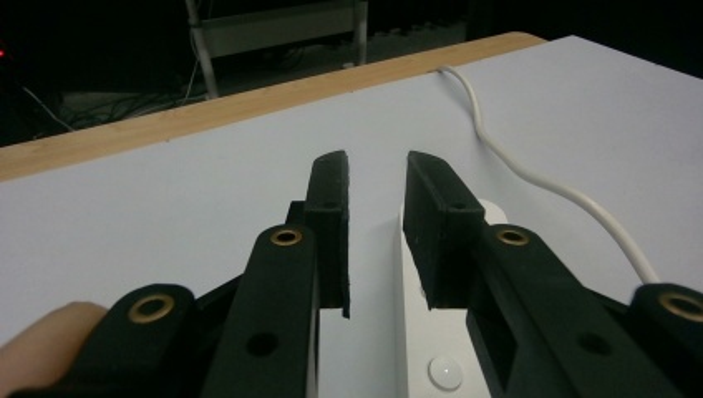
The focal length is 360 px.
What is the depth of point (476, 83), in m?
0.440
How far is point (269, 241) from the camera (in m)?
0.074
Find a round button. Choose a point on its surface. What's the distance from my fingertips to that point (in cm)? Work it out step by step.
Where the fingertips would meet: pixel (383, 205), depth ≈ 11.2 cm
Round button: pixel (445, 368), depth ≈ 16.1 cm
Forward = object depth − fingertip depth = 16.1 − 11.2 = 4.9 cm
Right of the fingertips ≈ 3.2 cm
Down from the fingertips ≈ 7.4 cm
Total distance = √(forward² + right² + down²) = √(4.9² + 3.2² + 7.4²) = 9.4 cm
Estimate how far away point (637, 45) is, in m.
0.916
